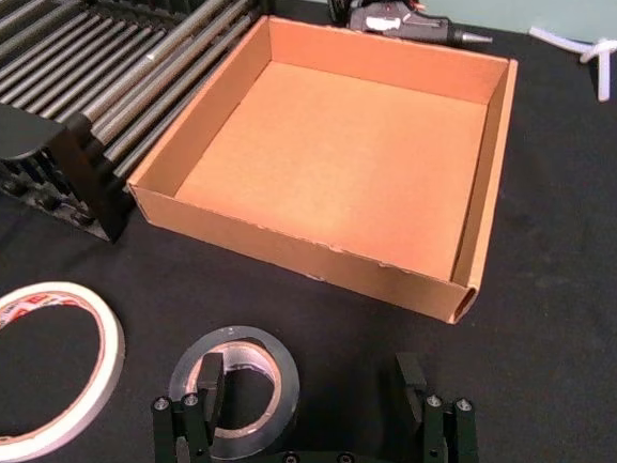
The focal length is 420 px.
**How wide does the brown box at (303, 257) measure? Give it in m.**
0.202 meters

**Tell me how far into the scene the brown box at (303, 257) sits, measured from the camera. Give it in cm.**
23.4 centimeters

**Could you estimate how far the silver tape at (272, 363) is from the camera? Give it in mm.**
206 millimeters

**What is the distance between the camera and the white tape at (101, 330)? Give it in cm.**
22.3 centimeters

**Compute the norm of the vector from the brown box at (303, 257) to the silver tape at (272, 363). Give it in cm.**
6.0 centimeters

